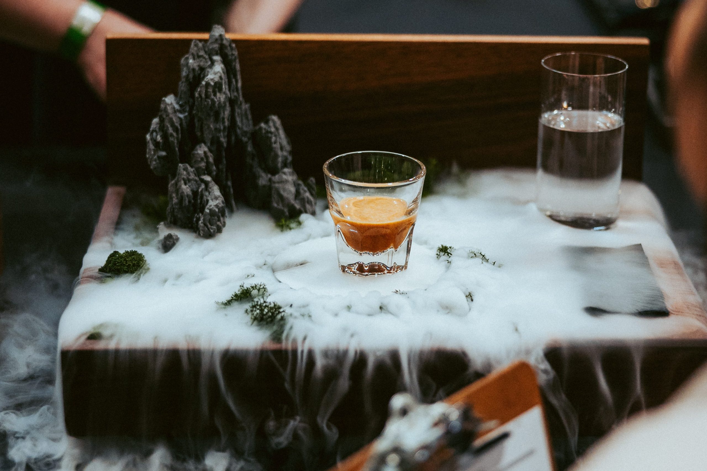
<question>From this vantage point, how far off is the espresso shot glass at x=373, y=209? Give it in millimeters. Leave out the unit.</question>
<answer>799</answer>
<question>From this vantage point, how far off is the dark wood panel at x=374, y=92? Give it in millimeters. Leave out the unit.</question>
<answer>939</answer>
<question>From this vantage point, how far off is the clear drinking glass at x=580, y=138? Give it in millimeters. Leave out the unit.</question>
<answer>872</answer>
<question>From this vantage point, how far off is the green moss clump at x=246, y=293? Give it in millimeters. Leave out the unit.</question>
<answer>786</answer>
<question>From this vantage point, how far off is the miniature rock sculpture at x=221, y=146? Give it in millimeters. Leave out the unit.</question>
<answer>882</answer>
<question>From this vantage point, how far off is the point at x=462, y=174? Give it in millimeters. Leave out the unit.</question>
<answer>962</answer>
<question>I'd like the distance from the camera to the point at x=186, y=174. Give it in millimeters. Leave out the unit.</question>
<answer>861</answer>
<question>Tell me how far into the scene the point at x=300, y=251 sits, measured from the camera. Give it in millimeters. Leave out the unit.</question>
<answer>845</answer>
